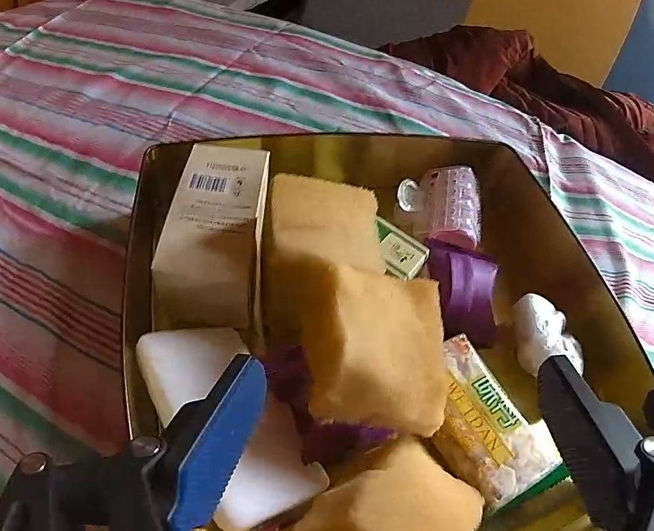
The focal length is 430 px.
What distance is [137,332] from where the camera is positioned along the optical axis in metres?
0.18

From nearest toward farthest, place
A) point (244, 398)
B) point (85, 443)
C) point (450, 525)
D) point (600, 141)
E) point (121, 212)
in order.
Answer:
point (244, 398) → point (450, 525) → point (85, 443) → point (121, 212) → point (600, 141)

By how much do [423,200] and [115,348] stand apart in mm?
222

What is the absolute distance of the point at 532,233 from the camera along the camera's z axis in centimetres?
29.0

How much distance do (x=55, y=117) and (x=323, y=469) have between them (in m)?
0.37

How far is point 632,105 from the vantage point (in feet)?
1.70

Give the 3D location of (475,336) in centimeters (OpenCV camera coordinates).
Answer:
(8.8, 4.4, 24.5)

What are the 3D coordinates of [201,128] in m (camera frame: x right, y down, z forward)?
(-0.109, -0.113, 0.340)

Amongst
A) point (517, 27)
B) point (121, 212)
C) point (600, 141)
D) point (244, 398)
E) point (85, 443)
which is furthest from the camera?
point (517, 27)

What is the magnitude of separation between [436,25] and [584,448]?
3.206 feet

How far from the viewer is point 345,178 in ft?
1.00

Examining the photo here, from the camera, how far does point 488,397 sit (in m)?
0.20

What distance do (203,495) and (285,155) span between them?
235mm

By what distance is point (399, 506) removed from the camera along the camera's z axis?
13.7 cm

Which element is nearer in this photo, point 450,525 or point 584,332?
point 450,525

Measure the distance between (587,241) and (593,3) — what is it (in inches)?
29.57

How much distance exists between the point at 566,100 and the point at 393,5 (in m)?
0.51

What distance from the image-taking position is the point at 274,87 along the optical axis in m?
0.39

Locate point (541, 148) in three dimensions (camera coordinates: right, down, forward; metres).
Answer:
(0.229, -0.126, 0.408)

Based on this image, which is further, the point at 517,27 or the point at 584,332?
the point at 517,27

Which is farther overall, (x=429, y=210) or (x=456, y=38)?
(x=456, y=38)

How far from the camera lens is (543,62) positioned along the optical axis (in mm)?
548

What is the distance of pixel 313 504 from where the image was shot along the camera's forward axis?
6.10 inches
